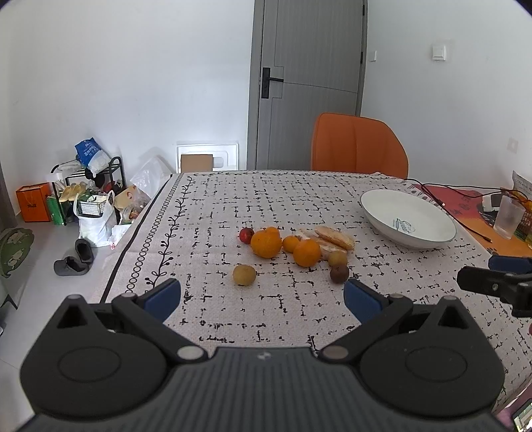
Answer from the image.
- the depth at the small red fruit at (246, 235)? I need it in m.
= 0.357
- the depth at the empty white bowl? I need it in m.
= 0.447
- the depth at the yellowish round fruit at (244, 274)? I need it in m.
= 0.285
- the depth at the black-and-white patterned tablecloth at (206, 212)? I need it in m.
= 0.440
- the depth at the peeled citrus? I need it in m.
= 0.349
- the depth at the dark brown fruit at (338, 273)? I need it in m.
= 0.296
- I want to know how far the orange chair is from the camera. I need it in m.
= 0.951
